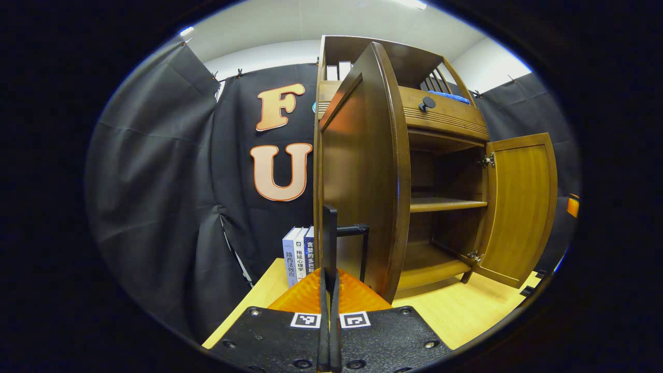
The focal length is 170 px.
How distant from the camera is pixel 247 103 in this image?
0.804m

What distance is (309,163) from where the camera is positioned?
821 mm

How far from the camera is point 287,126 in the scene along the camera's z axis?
0.804 m

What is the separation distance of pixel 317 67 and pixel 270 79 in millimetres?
320

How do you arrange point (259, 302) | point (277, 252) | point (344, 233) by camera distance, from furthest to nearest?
point (277, 252), point (259, 302), point (344, 233)

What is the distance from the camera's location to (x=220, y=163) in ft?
2.592

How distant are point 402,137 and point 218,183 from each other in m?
0.966

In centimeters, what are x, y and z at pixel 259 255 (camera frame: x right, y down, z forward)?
(-45.6, 48.2, 91.8)

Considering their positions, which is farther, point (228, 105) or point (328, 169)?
point (228, 105)

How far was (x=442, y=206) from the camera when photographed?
1.248ft

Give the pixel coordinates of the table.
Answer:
[456,310]

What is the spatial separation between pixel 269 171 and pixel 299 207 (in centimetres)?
27.1

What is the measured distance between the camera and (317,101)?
1.217 ft

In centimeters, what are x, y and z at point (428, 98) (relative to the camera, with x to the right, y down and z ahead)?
(26.0, -27.2, 31.8)

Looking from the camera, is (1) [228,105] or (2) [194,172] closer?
(2) [194,172]

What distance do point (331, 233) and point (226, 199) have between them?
0.918 m

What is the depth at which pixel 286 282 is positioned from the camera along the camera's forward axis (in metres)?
0.565

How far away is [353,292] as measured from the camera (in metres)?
0.086

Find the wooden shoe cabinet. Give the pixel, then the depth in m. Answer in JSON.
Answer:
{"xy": [446, 112], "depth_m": 0.353}
